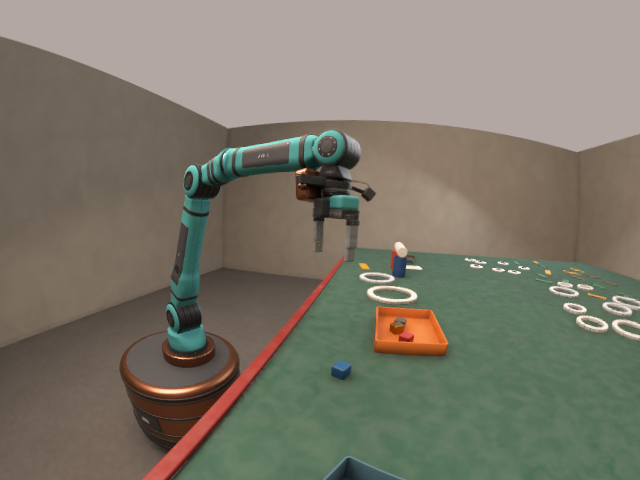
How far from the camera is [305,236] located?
4.20 meters

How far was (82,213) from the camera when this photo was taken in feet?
6.01

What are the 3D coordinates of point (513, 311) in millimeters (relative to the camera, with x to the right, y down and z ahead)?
(823, 304, 865)

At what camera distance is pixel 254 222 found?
14.348 feet

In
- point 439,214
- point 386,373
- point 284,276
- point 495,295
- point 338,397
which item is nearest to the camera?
point 338,397

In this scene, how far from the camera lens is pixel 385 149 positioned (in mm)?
3775

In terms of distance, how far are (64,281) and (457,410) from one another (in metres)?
3.01

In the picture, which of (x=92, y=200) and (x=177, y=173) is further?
(x=177, y=173)

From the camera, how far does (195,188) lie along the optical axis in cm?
78.7

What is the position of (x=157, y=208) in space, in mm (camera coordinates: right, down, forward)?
(-2127, -412, 2935)

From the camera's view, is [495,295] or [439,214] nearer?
[495,295]

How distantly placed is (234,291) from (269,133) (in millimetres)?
2668

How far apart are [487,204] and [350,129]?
2.49m

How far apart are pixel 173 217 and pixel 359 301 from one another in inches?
125.64

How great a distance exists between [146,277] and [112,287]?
561 mm

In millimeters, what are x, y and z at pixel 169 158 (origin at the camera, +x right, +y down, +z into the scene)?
(-2056, -1114, 3030)

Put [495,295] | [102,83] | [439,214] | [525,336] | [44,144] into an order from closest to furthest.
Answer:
1. [525,336]
2. [495,295]
3. [44,144]
4. [102,83]
5. [439,214]

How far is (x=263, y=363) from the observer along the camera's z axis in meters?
0.55

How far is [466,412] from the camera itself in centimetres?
37.2

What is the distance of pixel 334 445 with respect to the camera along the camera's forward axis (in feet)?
1.07

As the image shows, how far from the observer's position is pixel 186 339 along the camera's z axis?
964 mm

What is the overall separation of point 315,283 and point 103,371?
3115mm

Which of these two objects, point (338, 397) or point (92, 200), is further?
point (92, 200)
